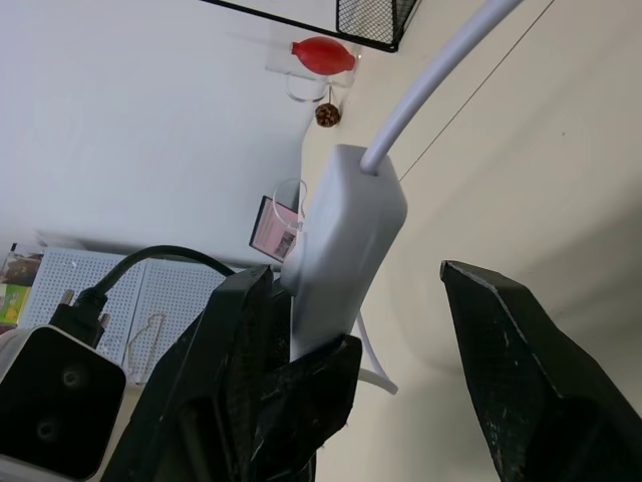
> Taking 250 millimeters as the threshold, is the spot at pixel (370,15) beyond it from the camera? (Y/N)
Y
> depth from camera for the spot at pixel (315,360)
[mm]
96
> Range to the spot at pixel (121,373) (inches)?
6.1
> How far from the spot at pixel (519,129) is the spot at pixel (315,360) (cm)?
18.1
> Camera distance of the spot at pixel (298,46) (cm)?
53.7
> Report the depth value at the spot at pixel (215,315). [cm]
7.3
